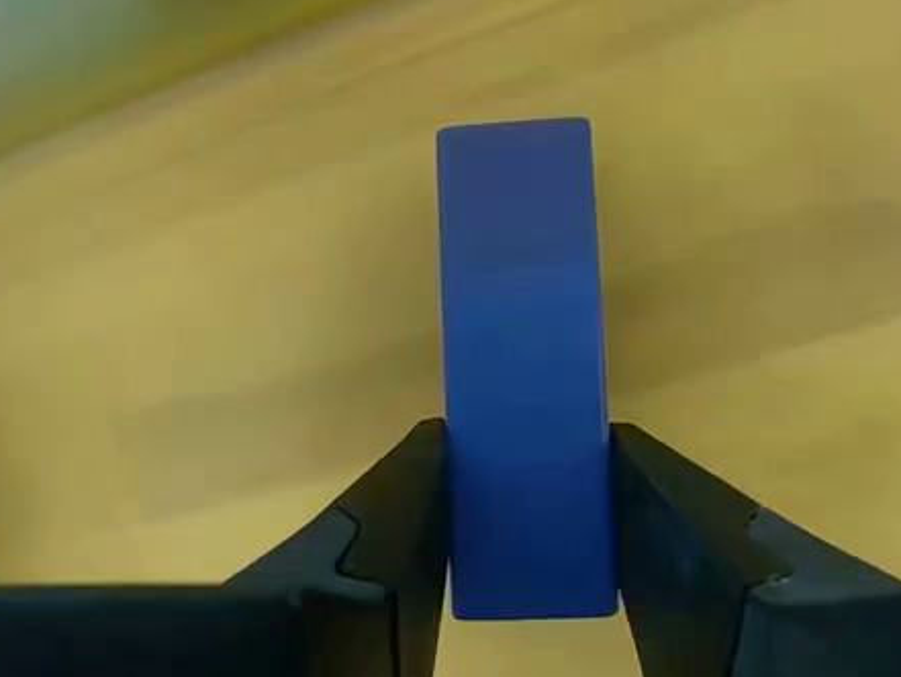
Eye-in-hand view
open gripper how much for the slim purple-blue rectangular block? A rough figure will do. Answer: Something like 2cm.
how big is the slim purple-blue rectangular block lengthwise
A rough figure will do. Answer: It measures roughly 7cm.
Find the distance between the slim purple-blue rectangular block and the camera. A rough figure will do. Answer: I'd say 9cm.
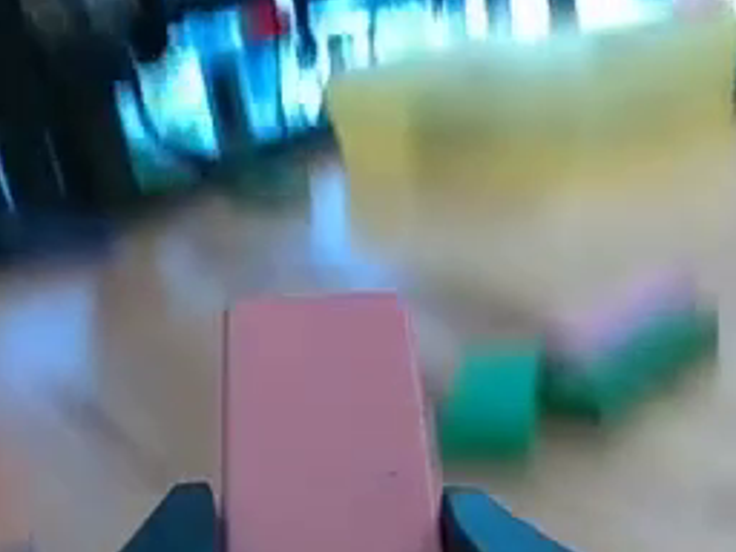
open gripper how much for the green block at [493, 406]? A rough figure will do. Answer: Something like 3cm.
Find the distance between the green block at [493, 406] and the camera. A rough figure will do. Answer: I'd say 31cm.
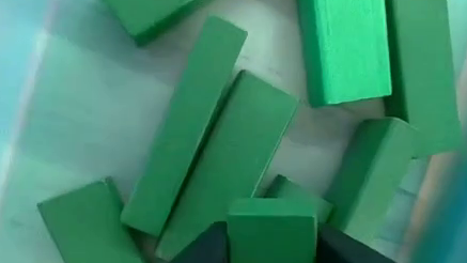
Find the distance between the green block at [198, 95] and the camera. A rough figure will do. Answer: I'd say 12cm.
